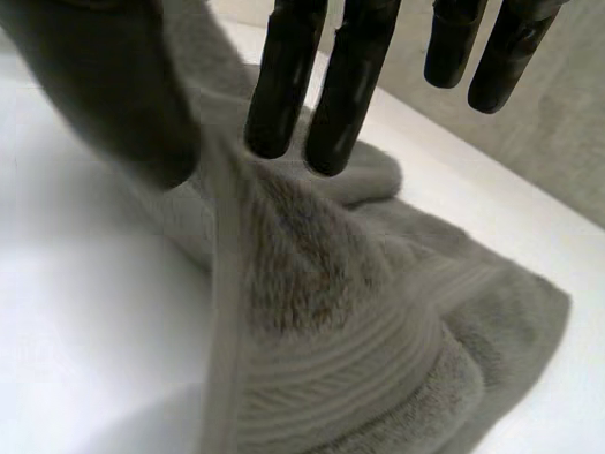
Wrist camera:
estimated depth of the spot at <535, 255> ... 20.8 inches
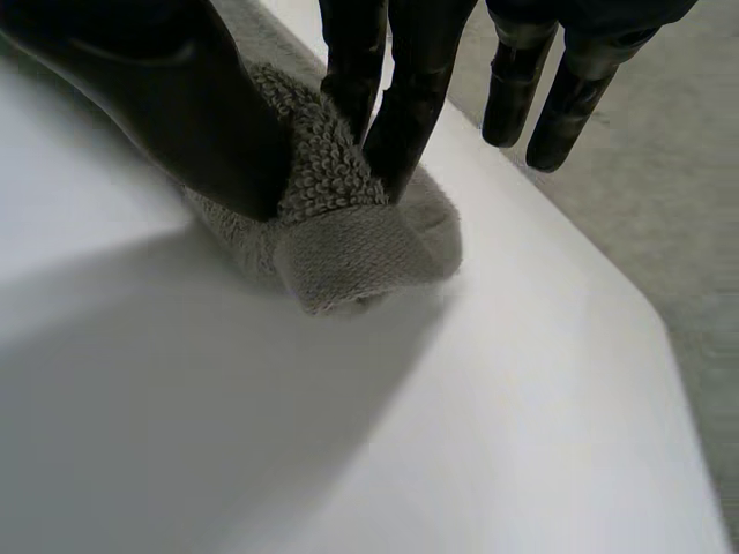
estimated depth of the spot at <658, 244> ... 22.0 inches
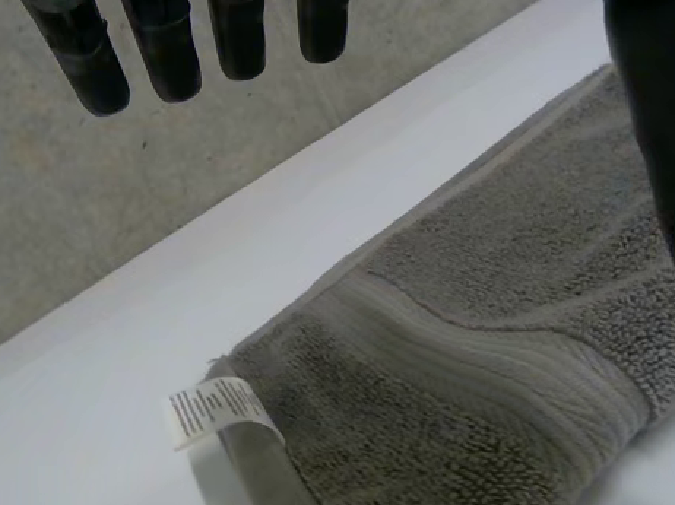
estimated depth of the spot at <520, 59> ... 24.9 inches
